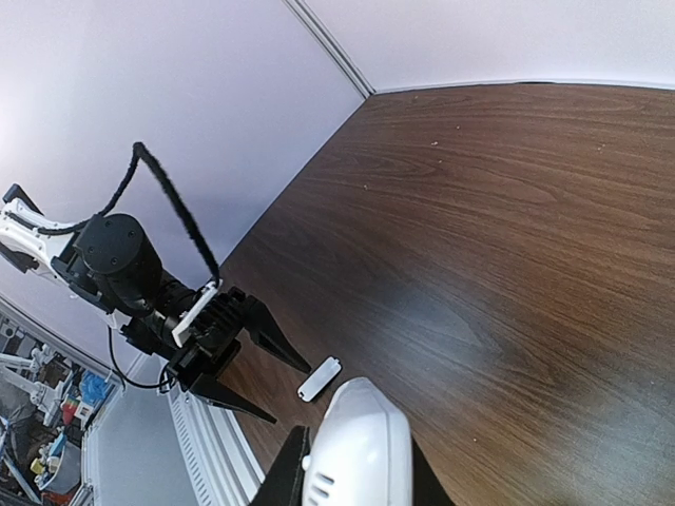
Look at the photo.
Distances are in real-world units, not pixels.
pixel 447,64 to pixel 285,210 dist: 0.47 metres
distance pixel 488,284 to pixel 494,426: 0.15 metres
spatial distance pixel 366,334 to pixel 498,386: 0.17 metres
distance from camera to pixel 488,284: 0.35 metres
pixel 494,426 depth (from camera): 0.26 metres
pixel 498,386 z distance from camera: 0.28 metres
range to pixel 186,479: 0.43 metres
